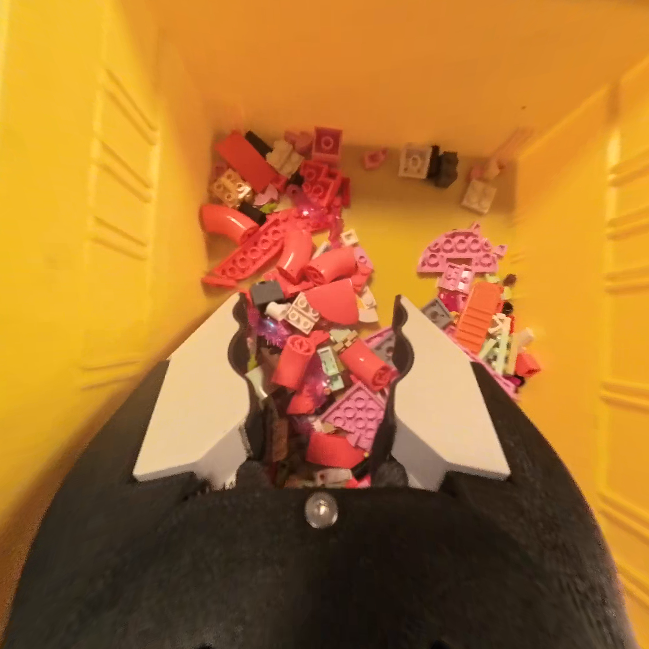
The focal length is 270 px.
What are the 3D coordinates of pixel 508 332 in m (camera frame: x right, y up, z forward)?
(0.109, -0.005, 0.161)

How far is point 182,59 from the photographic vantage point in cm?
12.0

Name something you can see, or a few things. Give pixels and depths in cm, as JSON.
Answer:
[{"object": "pink plate", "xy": [456, 253], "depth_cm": 16.0}, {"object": "yellow bin", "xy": [116, 217], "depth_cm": 9.4}]

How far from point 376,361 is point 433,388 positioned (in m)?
0.07

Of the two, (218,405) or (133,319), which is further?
(133,319)

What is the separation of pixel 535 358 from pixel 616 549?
0.265 ft

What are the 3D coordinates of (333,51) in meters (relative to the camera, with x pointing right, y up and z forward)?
(0.004, 0.115, 0.115)

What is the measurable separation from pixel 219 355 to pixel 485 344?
141 millimetres

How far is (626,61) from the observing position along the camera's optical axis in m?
0.11

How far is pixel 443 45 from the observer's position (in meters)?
0.11

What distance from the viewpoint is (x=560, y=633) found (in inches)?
1.48

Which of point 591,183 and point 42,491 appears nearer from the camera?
point 42,491

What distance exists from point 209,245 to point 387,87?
0.12m

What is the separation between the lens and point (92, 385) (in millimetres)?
90

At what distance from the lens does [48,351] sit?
0.08m

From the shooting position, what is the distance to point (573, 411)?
0.415ft

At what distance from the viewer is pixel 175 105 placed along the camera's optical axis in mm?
120
